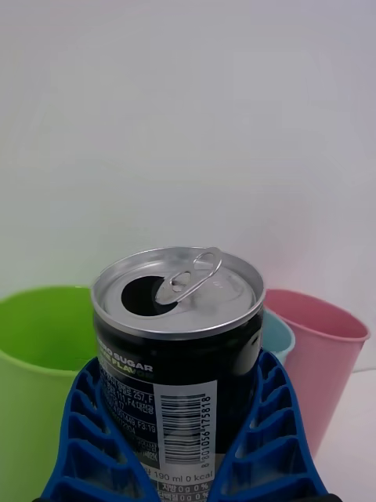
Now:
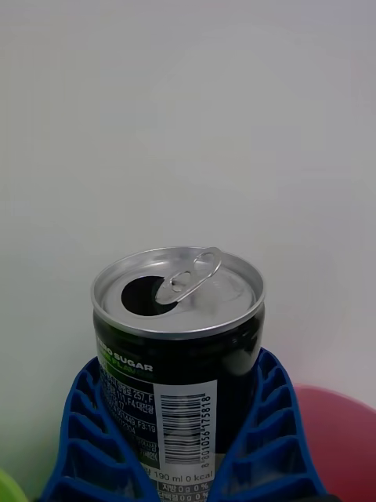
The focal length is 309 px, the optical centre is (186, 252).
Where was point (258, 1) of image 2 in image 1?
[253, 59]
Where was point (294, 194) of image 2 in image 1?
[272, 165]
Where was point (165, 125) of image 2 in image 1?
[205, 122]
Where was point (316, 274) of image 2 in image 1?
[286, 216]
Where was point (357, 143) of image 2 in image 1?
[307, 137]
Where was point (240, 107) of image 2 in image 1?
[243, 114]
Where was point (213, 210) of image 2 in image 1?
[228, 171]
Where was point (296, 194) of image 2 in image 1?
[273, 165]
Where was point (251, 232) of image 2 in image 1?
[248, 186]
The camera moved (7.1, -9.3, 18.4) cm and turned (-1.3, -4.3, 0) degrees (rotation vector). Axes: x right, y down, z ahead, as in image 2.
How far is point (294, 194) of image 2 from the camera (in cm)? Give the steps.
Match in image 1: (272, 165)
Lens distortion: small
Without the rotation = (272, 165) rotated by (1.3, 4.3, 0) degrees = (298, 155)
Disparity in y = 155 - 194 = -39 px
Pixels from centre = 155 - 252 = -97 px
Depth = (focal length · move down - pixels from centre · move ahead) / disparity = (309 · (-9.3) - (-97) · 18.4) / (-39) = (-2873.7 - (-1784.8)) / (-39) = -1088.9 / (-39) = 27.9 cm
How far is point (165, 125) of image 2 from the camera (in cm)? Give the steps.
Match in image 1: (205, 122)
Lens distortion: small
Without the rotation = (205, 122) rotated by (1.3, 4.3, 0) degrees = (229, 113)
Disparity in x = 229 - 165 = 64 px
Pixels from centre = 229 - 186 = 43 px
Depth = (focal length · move right - pixels from centre · move ahead) / disparity = (309 · 7.1 - 43 · 18.4) / 64 = (2193.9 - 791.2) / 64 = 1402.7 / 64 = 21.9 cm
